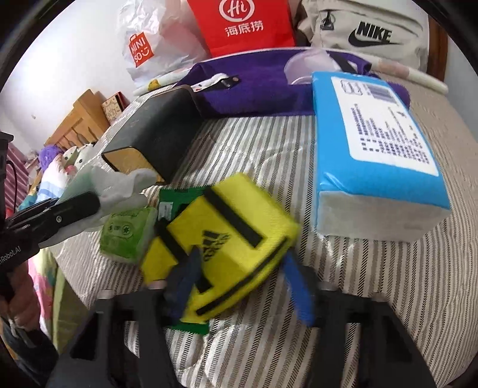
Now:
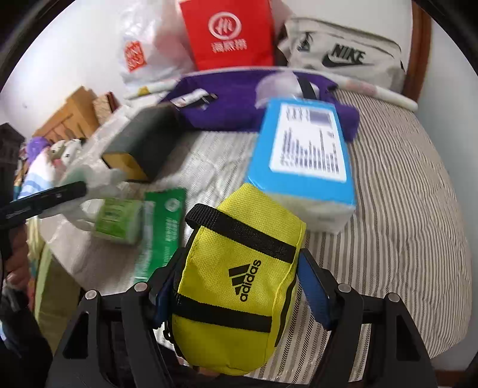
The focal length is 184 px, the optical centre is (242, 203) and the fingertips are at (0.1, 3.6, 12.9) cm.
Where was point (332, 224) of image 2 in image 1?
[415, 231]
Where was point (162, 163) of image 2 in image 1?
[181, 157]
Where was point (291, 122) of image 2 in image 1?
[353, 97]
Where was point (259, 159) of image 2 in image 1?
[332, 144]
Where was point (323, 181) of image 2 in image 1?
[417, 173]
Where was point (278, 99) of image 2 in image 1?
[323, 73]
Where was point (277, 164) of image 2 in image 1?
[359, 150]
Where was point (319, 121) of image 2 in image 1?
[382, 97]
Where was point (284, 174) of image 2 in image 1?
[372, 164]
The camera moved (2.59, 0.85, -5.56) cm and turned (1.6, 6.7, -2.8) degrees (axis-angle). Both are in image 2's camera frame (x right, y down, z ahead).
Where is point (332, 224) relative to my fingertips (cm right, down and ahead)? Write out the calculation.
Match in image 1: (415, 231)
Lens distortion: too large to triangulate
Depth ~ 15.0 cm
Right of the camera ~ 8.0 cm
Down from the camera ~ 1.9 cm
Offset = (right, down, depth) - fingertips = (8.0, 1.9, 15.0) - (0.1, 3.6, 12.9) = (7.9, -1.7, 2.1) cm
Is that point where the fingertips would close? no
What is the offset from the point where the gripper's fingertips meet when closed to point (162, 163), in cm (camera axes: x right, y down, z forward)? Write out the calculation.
Match in image 1: (181, 157)
Lens distortion: small
With the camera's turn undone = (181, 157) rotated by (-1.6, -6.7, 2.8) degrees = (159, 157)
Disparity in y = 157 - 163 = -6 px, too small to triangulate
Depth ~ 24.6 cm
Right of the camera ~ -11.7 cm
Down from the camera ~ -5.9 cm
Offset = (right, down, depth) - fingertips = (-11.7, -5.9, 24.6) - (0.1, 3.6, 12.9) = (-11.8, -9.5, 11.7) cm
Is that point where the fingertips would close? no
